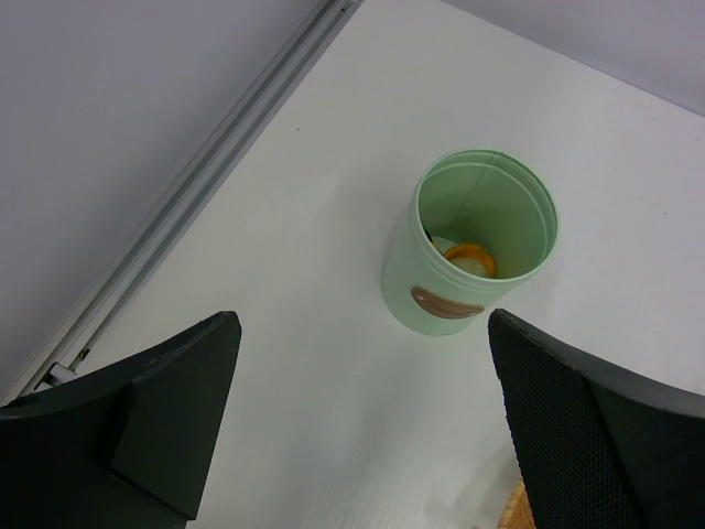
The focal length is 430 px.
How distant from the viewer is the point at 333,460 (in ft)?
1.210

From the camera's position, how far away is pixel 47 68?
303 mm

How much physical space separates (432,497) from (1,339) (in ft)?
1.304

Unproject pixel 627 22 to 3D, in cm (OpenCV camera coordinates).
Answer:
(33.5, -30.2, 52.9)

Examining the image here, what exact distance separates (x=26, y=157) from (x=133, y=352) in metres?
0.180

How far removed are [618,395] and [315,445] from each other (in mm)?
336

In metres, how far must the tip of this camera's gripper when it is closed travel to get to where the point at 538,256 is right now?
0.206

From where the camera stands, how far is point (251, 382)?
0.387 metres

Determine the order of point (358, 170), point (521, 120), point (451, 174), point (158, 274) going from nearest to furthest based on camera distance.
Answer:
point (451, 174) < point (158, 274) < point (358, 170) < point (521, 120)

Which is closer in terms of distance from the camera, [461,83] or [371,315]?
[371,315]

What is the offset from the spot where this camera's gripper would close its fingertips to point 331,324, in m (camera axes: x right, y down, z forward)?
(-0.027, 0.038, 0.265)

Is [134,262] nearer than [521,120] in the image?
Yes

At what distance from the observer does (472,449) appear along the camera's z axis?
38.2cm

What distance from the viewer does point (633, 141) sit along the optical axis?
1.758 ft

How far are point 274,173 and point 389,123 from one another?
0.496 ft

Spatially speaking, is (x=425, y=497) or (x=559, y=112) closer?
(x=425, y=497)

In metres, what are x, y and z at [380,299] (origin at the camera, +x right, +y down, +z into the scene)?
(0.022, 0.034, 0.428)

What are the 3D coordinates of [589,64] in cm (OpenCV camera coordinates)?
(31.9, -27.6, 58.6)

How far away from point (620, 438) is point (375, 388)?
336 mm

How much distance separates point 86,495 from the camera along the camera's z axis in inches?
2.83

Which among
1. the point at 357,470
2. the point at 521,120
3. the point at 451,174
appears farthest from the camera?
the point at 521,120

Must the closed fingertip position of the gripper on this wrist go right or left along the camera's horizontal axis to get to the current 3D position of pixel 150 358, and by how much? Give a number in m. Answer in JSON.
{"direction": "left", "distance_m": 0.050}

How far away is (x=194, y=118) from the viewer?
0.476 meters

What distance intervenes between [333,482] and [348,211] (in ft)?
0.860

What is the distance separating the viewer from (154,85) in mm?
402

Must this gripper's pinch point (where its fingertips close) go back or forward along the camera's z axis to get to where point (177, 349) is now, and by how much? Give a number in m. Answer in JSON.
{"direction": "back", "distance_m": 0.042}

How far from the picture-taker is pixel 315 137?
49.7 centimetres
